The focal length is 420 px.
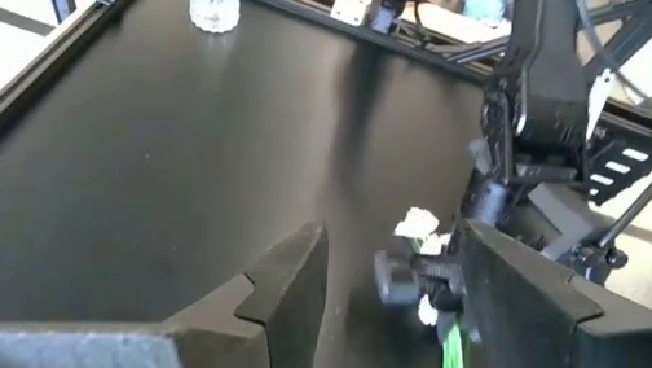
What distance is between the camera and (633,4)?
544 mm

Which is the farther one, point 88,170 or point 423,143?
point 423,143

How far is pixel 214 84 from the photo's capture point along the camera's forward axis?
56.7 centimetres

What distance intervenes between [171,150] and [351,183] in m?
0.214

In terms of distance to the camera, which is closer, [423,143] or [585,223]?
[585,223]

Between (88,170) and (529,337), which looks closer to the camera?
(529,337)

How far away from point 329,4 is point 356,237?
42.8 cm

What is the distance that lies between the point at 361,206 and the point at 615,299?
44.7 cm

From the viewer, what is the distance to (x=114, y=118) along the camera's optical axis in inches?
19.90

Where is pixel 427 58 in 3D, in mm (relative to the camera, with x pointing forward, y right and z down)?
(692, 173, -212)

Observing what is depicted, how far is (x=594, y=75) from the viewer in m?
0.638

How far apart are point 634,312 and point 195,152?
0.489 m

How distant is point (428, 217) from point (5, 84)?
1.646 feet

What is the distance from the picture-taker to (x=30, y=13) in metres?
1.713

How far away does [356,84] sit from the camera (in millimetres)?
626

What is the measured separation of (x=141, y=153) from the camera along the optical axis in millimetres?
487

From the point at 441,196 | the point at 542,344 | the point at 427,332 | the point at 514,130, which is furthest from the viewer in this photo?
the point at 441,196

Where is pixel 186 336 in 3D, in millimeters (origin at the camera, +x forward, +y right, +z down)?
(39, -12, 14)

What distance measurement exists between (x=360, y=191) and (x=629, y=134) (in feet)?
1.796

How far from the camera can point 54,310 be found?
385 millimetres

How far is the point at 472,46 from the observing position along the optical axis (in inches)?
26.73

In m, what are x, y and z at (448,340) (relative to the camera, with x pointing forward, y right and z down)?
(0.426, 0.126, 0.160)

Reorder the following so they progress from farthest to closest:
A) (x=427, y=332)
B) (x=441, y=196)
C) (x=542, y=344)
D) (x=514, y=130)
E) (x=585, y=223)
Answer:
1. (x=441, y=196)
2. (x=427, y=332)
3. (x=514, y=130)
4. (x=585, y=223)
5. (x=542, y=344)
